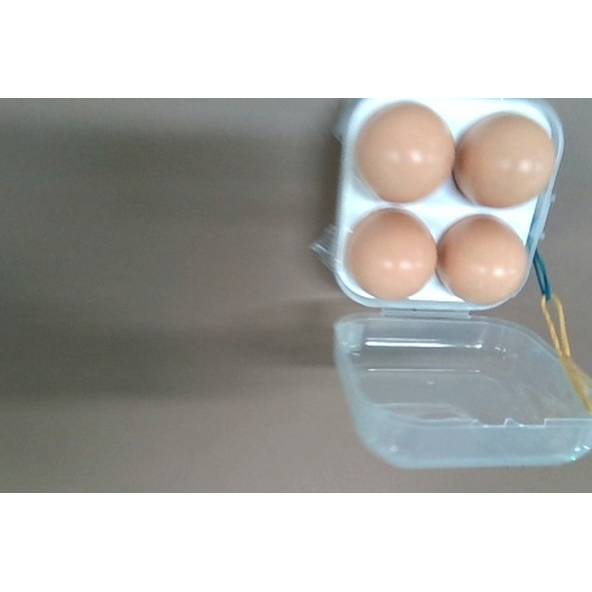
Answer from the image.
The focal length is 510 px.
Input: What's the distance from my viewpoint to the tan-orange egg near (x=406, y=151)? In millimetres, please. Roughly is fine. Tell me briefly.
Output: I'd say 209 millimeters.
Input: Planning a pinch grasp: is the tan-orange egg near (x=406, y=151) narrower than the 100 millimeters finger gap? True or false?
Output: true
